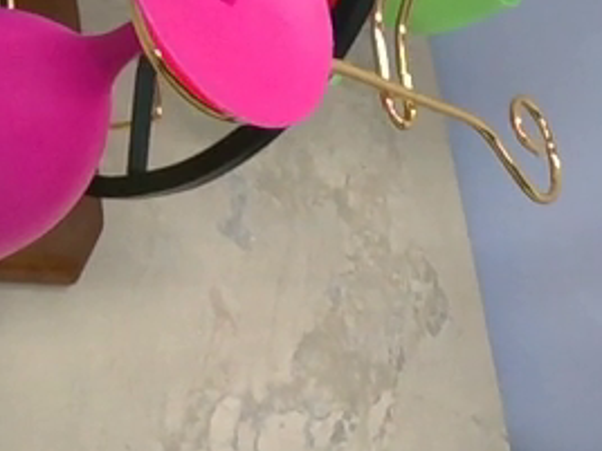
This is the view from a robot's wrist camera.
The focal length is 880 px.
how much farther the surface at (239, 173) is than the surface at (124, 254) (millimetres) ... 108
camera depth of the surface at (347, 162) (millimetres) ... 753
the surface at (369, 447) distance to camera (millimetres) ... 667
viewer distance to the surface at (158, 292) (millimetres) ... 539
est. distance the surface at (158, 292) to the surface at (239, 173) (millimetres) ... 131
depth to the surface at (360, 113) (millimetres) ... 792
